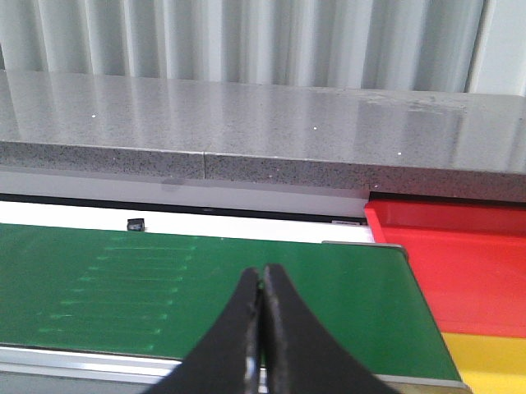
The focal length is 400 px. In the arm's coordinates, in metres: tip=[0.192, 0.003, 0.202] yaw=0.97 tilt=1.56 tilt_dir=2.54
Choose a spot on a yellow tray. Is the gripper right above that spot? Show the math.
Yellow tray: at (490, 363)
Where the gripper would land: below the picture
Gap right in the picture ≈ 0.182 m
Gap up in the picture ≈ 0.163 m
Picture right, in the arm's axes = (cos(yaw), sin(yaw)) = (cos(0.97), sin(0.97)) = (0.565, 0.825)
Picture up, in the arm's axes = (-sin(yaw), cos(yaw)) = (-0.825, 0.565)
Move = gap right × picture right + gap up × picture up = 0.182 × (0.565, 0.825) + 0.163 × (-0.825, 0.565) = (-0.032, 0.242) m
Goal = tip + move = (0.192, 0.003) + (-0.032, 0.242) = (0.160, 0.245) m
Distance to move = √((-0.032)² + 0.242²) = 0.244 m
Lined up (within 0.02 m)? 0.244 ≥ 0.02, so no
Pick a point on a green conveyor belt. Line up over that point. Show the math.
Green conveyor belt: at (116, 291)
Where the gripper would land: below the picture
Gap right in the picture ≈ -0.116 m
Gap up in the picture ≈ 0.164 m
Picture right, in the arm's axes = (cos(yaw), sin(yaw)) = (cos(0.97), sin(0.97)) = (0.565, 0.825)
Picture up, in the arm's axes = (-sin(yaw), cos(yaw)) = (-0.825, 0.565)
Move = gap right × picture right + gap up × picture up = -0.116 × (0.565, 0.825) + 0.164 × (-0.825, 0.565) = (-0.201, -0.003) m
Goal = tip + move = (0.192, 0.003) + (-0.201, -0.003) = (-0.009, 0.000) m
Distance to move = √((-0.201)² + (-0.003)²) = 0.201 m
Lined up to begin with (within 0.02 m)? 0.201 ≥ 0.02, so no
